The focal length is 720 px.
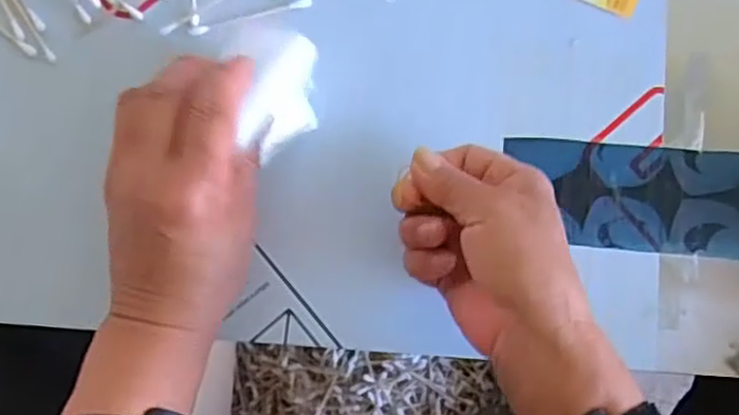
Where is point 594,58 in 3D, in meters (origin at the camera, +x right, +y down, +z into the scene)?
(0.131, -0.087, 0.406)

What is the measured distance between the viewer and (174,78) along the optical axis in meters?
0.345

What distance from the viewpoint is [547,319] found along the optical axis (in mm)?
297

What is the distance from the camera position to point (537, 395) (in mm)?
301

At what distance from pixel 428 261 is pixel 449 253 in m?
0.012

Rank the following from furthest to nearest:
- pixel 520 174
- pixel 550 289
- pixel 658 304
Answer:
pixel 658 304, pixel 520 174, pixel 550 289

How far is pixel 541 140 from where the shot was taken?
40.4cm

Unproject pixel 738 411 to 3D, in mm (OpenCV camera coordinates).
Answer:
(209, 116, 391)

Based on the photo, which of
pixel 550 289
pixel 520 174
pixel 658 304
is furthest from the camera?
pixel 658 304

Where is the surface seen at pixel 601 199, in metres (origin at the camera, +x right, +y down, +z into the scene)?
(0.131, -0.005, 0.395)

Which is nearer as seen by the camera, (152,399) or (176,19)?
(152,399)

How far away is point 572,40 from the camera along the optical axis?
0.408 meters

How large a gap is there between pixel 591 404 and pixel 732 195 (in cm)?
17.7

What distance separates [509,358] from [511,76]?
173 mm

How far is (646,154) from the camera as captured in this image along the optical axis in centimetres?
39.7

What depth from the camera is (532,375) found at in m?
0.302

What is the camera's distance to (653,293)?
0.384 m

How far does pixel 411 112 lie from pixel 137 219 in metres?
0.158

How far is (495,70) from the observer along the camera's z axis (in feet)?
1.337

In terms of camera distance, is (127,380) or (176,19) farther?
(176,19)

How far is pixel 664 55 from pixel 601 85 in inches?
1.68

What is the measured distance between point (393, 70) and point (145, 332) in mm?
191

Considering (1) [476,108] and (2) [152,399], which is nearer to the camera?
(2) [152,399]
